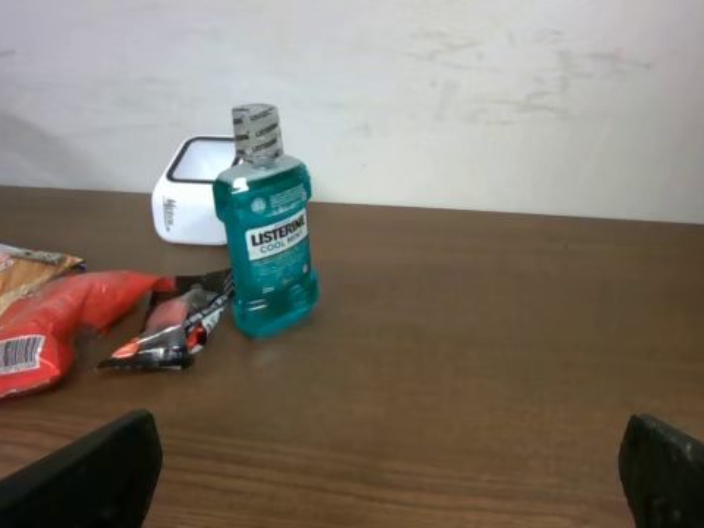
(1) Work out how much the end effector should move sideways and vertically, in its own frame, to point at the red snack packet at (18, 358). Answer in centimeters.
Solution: left by 23.0 cm, down by 10.4 cm
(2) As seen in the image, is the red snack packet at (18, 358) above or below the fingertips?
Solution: above
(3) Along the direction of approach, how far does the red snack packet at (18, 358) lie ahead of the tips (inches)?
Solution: 6.6 in
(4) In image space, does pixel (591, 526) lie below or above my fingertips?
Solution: below
